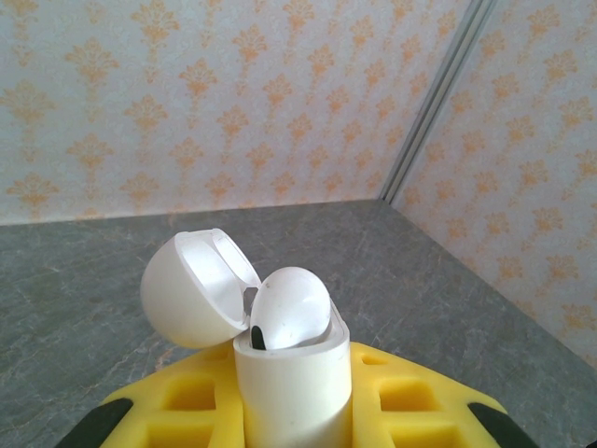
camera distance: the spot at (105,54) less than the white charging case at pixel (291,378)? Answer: No.
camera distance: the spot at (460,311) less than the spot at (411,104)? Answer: Yes.
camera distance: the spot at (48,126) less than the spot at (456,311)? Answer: Yes.
